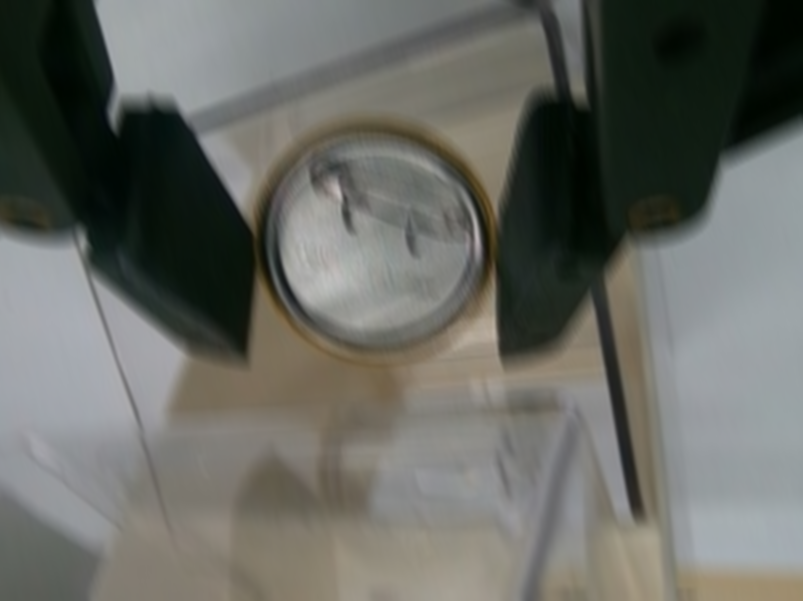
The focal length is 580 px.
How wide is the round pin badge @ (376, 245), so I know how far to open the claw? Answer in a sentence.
In reality, the round pin badge @ (376, 245) is 1.6 in wide.
